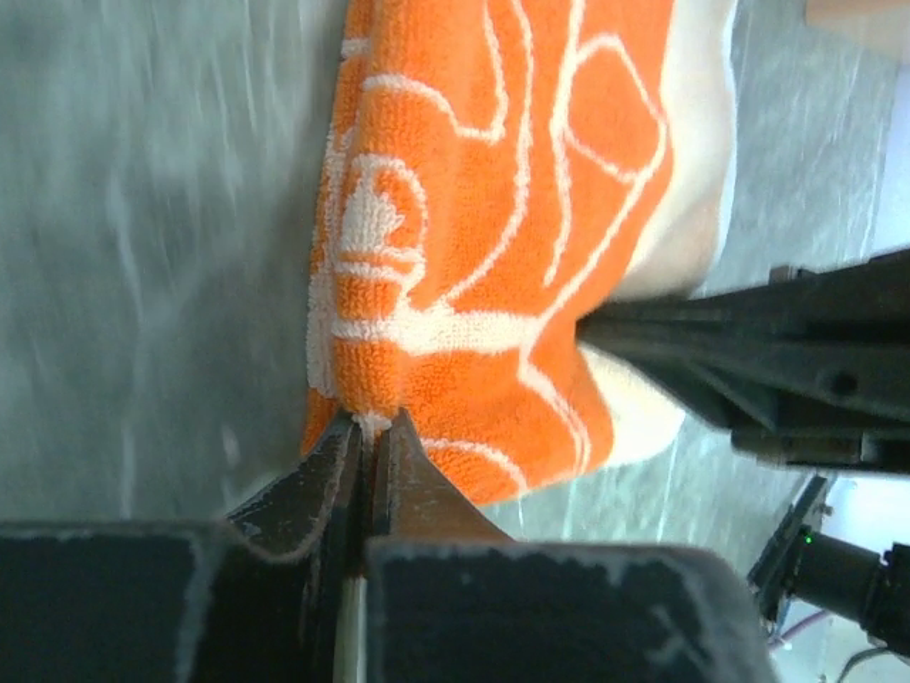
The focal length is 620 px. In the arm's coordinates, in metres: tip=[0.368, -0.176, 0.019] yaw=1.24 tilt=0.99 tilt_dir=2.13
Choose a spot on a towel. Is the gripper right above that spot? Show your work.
Towel: pixel (523, 198)
Where the gripper would land: (340, 404)
Error right in the image ~ 0.050 m
Error up in the image ~ 0.053 m
Image right, in the arm's axes = (cos(yaw), sin(yaw)) = (cos(1.24), sin(1.24)) = (0.325, 0.946)
Image up, in the arm's axes = (-sin(yaw), cos(yaw)) = (-0.946, 0.325)
Move = error right * image right + error up * image up = 0.050 * (0.325, 0.946) + 0.053 * (-0.946, 0.325) = (-0.034, 0.065) m
Goal = tip + move = (0.368, -0.176) + (-0.034, 0.065) = (0.334, -0.111) m
Distance to move = sqrt((-0.034)**2 + 0.065**2) = 0.073 m
Lined up (within 0.02 m)? 0.073 >= 0.02, so no
